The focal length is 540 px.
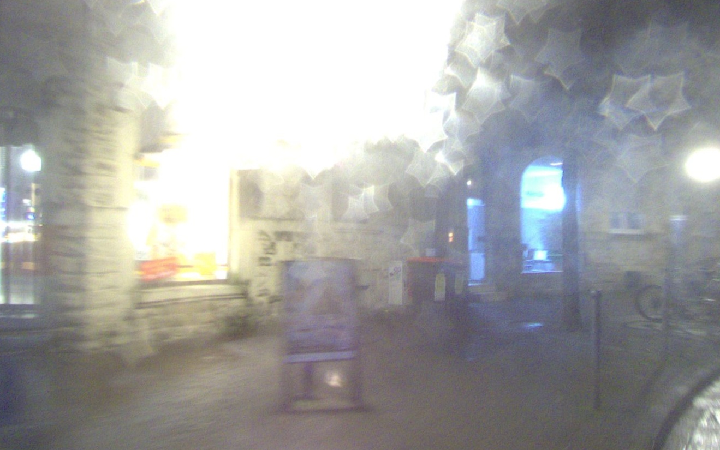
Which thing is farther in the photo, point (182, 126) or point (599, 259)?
point (599, 259)

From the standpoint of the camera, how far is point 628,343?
801cm

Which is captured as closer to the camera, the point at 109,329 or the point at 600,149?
the point at 109,329

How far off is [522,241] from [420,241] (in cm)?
408

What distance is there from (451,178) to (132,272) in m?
8.14

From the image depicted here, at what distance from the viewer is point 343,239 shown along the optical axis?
9.77 m

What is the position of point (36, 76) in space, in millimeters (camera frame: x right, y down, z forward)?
(-941, -416, 1511)

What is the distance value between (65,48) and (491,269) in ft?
42.6

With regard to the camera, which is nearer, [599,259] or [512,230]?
[512,230]

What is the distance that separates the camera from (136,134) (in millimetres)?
6543

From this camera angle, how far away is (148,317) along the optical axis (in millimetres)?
6555

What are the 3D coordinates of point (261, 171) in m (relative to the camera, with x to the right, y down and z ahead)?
(-1.53, -0.80, 8.35)

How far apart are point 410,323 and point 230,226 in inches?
128

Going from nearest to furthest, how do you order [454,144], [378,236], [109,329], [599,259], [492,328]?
[109,329], [492,328], [378,236], [454,144], [599,259]

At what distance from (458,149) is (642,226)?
875 centimetres

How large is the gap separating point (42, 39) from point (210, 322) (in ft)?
20.4

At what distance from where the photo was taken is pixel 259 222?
8.21 m

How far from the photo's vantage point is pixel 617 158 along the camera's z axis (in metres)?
17.1

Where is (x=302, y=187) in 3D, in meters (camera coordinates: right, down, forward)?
(-0.98, -0.61, 9.10)

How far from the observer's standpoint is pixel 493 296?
12886mm

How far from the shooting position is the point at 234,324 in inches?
305

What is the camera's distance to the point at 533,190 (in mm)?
18180

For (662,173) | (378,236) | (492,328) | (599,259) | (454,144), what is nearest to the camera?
(492,328)
